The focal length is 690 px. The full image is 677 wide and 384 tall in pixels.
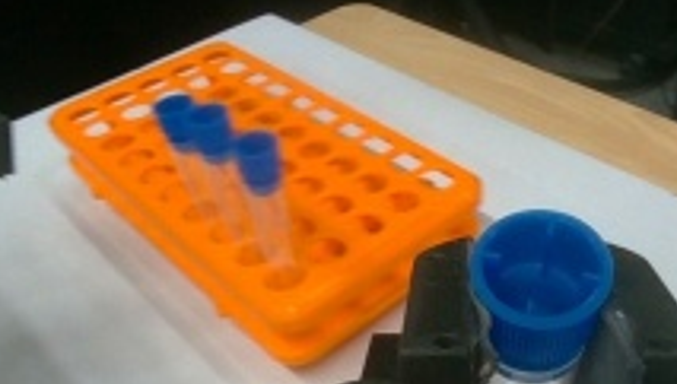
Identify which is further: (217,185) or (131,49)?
(131,49)

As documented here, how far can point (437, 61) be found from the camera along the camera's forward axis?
56.8cm

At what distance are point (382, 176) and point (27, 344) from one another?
19.1 cm

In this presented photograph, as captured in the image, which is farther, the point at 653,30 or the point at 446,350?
the point at 653,30

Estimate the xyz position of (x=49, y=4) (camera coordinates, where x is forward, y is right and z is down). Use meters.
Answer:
(1.077, -0.395, -0.258)

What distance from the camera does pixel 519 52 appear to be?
61.73 inches

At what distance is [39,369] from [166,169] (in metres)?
0.11

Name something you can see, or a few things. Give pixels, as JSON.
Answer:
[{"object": "blue-capped test tube", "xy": [538, 299]}]

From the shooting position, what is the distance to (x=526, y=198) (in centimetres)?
38.6

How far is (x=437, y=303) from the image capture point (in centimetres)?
8.3

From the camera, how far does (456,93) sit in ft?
1.72

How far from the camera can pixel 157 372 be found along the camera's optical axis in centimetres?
32.9

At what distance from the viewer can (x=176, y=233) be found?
336 mm

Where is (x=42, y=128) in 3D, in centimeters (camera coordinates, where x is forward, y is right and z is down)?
(52.6, -20.1, -4.2)

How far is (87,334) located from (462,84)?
0.32 metres

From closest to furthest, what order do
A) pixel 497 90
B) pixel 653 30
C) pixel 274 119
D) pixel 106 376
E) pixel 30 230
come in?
1. pixel 106 376
2. pixel 274 119
3. pixel 30 230
4. pixel 497 90
5. pixel 653 30

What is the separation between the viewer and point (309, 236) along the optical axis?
1.039 ft

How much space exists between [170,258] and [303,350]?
0.11m
